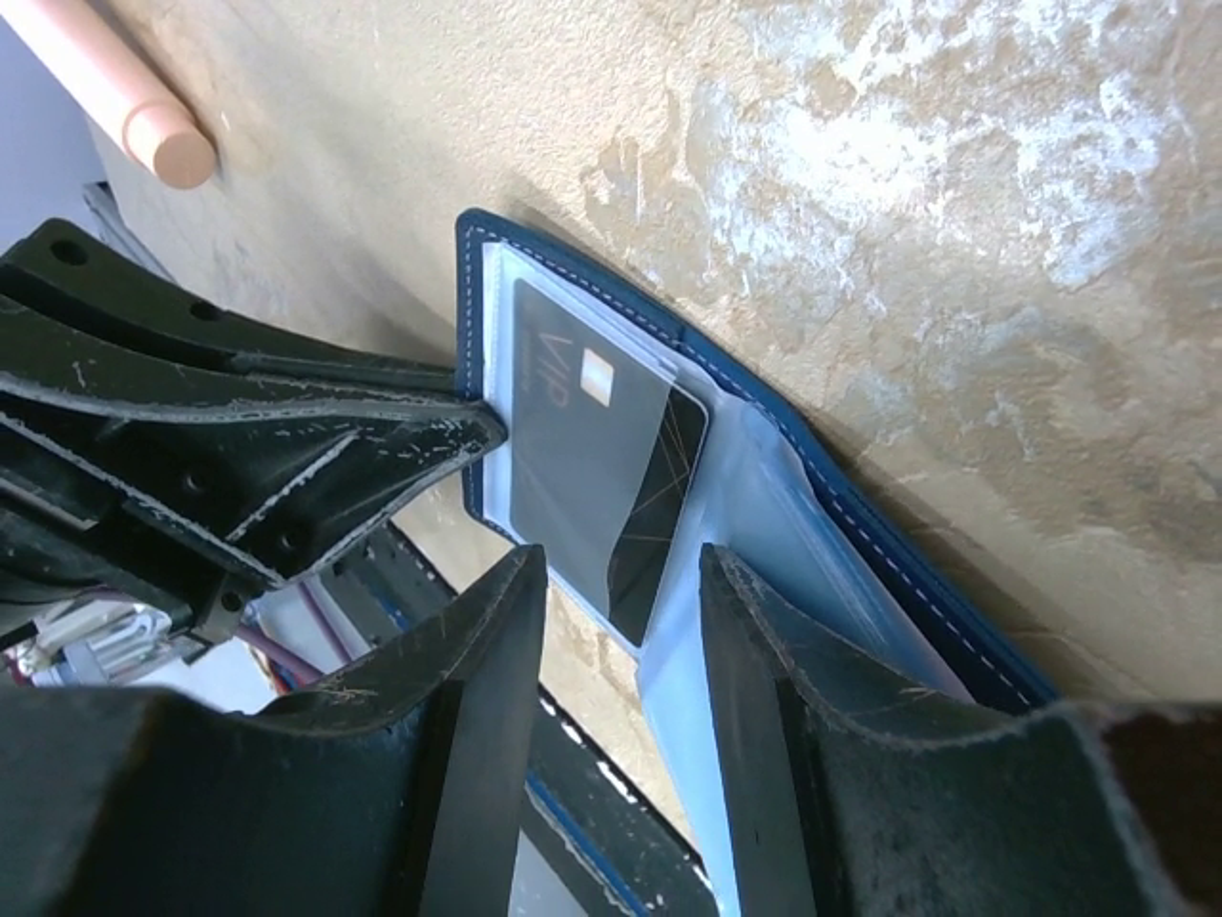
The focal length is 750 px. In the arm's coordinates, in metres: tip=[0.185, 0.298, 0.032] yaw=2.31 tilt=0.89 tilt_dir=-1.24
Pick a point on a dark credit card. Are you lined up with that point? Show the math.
Dark credit card: pixel (579, 390)
Where the gripper would land if lowered straight down: (679, 527)
Error right in the image ~ -0.029 m
Error up in the image ~ 0.022 m
Image right, in the arm's axes = (cos(yaw), sin(yaw)) = (cos(2.31), sin(2.31)) = (-0.674, 0.739)
Image up, in the arm's axes = (-sin(yaw), cos(yaw)) = (-0.739, -0.674)
Move = error right * image right + error up * image up = -0.029 * (-0.674, 0.739) + 0.022 * (-0.739, -0.674) = (0.003, -0.036) m
New position = tip + move = (0.185, 0.298) + (0.003, -0.036) = (0.188, 0.262) m
Distance to move = sqrt(0.003**2 + (-0.036)**2) = 0.036 m
Lined up (within 0.02 m)? 0.036 >= 0.02, so no
